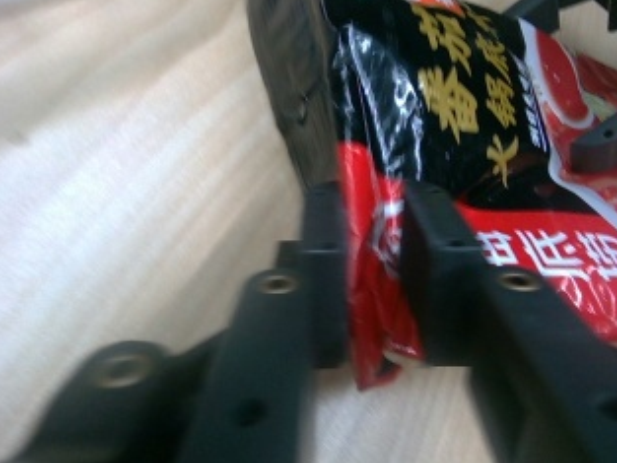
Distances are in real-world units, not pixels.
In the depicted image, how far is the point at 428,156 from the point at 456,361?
52mm

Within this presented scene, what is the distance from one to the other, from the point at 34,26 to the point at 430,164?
11.5 centimetres

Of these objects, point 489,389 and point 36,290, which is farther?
point 36,290

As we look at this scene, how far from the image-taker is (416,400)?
0.373 ft

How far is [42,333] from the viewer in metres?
0.091

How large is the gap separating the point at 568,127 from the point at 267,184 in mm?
118

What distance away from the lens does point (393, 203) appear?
3.91 inches

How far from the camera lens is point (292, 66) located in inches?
4.88

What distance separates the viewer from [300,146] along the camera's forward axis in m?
0.128

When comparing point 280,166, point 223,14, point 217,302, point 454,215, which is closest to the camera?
point 454,215

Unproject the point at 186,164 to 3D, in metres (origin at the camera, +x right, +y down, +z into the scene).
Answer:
(-0.033, -0.019, 0.121)

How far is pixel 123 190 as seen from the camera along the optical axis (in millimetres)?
111

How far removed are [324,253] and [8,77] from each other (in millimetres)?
97

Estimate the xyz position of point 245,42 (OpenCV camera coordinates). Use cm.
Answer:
(-2.2, -6.6, 15.0)

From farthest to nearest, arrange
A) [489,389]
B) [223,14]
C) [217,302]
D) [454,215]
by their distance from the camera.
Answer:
1. [223,14]
2. [217,302]
3. [454,215]
4. [489,389]

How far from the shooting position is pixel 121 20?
13.5cm

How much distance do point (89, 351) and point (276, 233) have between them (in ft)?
0.173

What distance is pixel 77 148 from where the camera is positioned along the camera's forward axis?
0.112m

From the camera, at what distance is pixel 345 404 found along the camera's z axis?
0.107 metres

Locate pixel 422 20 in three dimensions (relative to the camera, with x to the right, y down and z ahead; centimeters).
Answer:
(3.4, -6.2, 12.2)

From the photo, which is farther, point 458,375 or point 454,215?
point 458,375

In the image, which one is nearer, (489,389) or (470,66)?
(489,389)

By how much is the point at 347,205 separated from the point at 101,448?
0.065 meters
